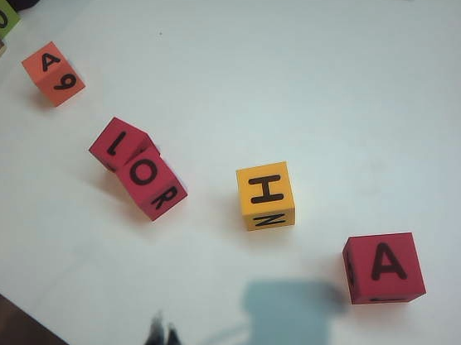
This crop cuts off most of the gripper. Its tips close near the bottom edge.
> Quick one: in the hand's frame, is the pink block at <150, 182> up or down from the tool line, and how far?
down by 11.5 cm
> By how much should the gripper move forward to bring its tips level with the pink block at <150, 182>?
around 27.5 cm
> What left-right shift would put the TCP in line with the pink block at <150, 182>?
left by 4.9 cm
